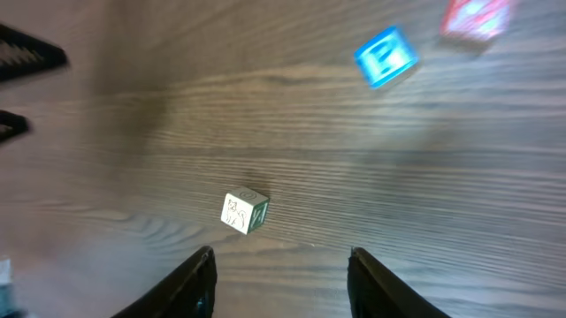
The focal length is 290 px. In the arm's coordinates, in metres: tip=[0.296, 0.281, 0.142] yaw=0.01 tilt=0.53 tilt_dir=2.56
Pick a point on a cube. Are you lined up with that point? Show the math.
Cube: at (244, 210)
Going straight down, the gripper lands at: (365, 177)
Offset right in the picture ≈ -0.098 m
Offset up in the picture ≈ -0.034 m
Picture right, in the arm's axes = (cos(yaw), sin(yaw)) = (cos(0.01), sin(0.01)) = (1.000, 0.010)
Picture up, in the arm's axes = (-sin(yaw), cos(yaw)) = (-0.010, 1.000)
Move = offset right · picture right + offset up · picture up = -0.098 · (1.000, 0.010) + (-0.034) · (-0.010, 1.000) = (-0.098, -0.035) m
Target = tip + move = (0.296, 0.281) + (-0.098, -0.035) = (0.198, 0.246) m
Length of the move = √((-0.098)² + (-0.035)²) = 0.104 m
Lined up (within 0.02 m)? 0.104 ≥ 0.02, so no
